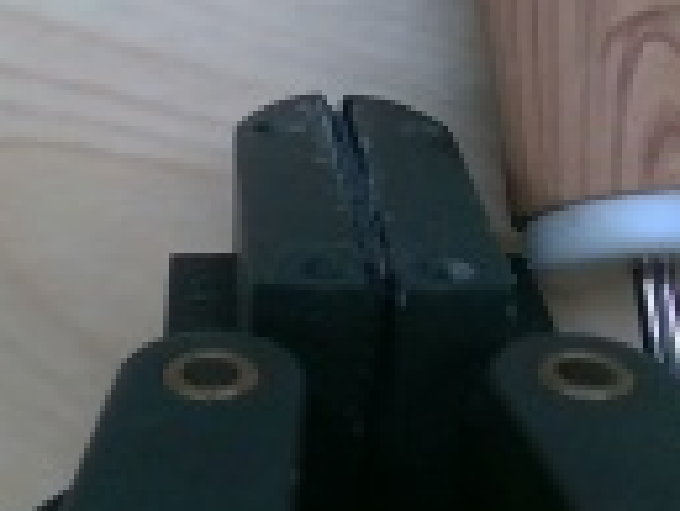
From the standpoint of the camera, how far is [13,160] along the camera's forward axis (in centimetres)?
11.7

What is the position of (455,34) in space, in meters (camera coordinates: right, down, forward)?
(0.011, -0.022, 0.114)

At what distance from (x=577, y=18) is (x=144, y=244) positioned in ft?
0.155

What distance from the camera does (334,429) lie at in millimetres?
79

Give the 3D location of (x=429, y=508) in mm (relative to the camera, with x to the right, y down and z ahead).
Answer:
(6, 17, 82)

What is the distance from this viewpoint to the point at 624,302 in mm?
106

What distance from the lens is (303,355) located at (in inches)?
3.03

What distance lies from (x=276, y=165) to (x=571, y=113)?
2.8 cm

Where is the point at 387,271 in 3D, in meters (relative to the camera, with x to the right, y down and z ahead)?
(0.003, 0.001, 0.078)

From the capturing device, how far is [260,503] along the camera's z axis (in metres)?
0.061

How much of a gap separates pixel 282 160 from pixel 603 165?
0.029m

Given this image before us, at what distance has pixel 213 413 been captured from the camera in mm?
68

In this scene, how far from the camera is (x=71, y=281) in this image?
115 millimetres

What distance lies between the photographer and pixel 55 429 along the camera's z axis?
11.5 centimetres

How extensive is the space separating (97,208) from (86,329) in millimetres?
12

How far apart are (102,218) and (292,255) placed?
44mm

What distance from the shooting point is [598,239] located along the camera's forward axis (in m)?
0.092
